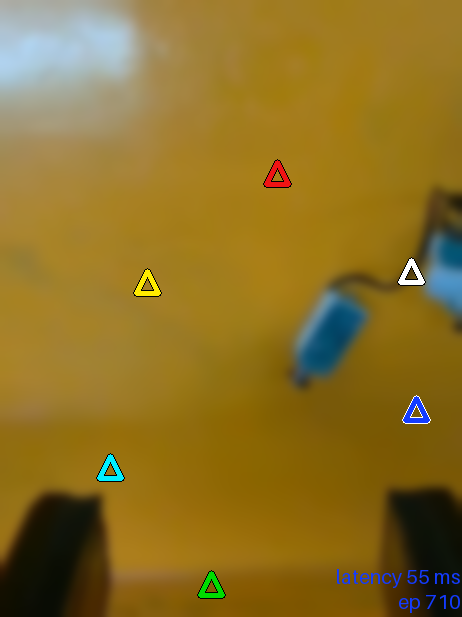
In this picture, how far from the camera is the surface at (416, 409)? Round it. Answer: 7 inches
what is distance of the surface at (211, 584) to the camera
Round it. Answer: 8 inches
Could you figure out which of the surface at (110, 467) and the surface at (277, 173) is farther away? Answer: the surface at (110, 467)
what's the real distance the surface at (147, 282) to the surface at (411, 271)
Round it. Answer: 3 inches
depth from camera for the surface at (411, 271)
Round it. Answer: 6 inches
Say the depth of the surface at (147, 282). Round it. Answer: 7 inches
